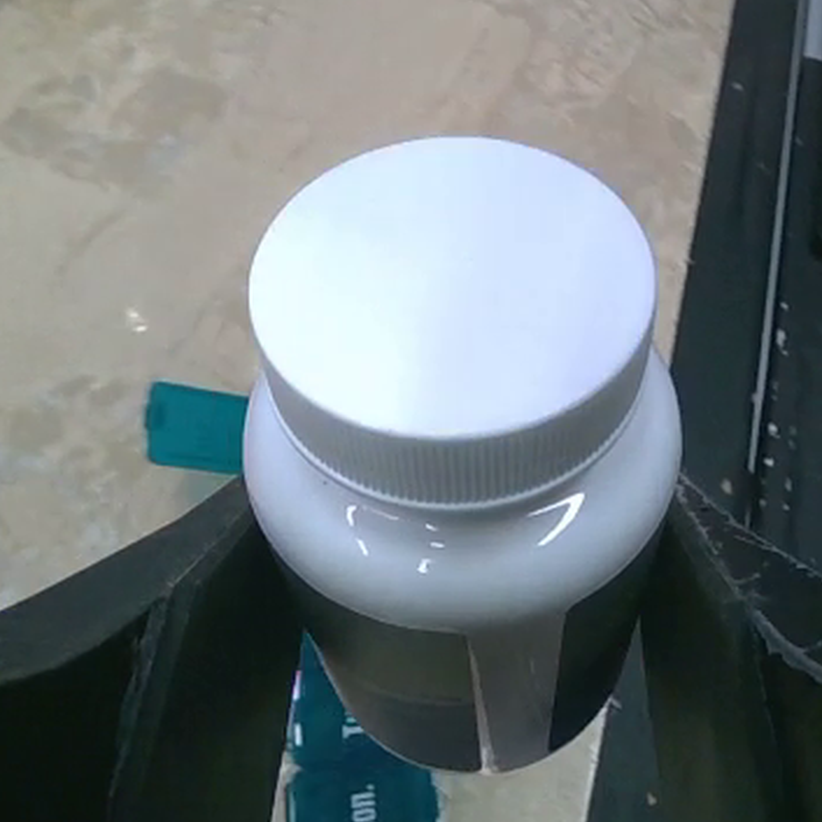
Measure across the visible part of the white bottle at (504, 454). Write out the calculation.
Physical size: about 4.8 cm
Edges: (245, 454), (678, 454)
Size in pixels = 678 - 245 = 433 px
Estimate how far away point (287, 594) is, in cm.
12.5
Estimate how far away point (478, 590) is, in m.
0.091
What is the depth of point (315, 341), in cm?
8.0
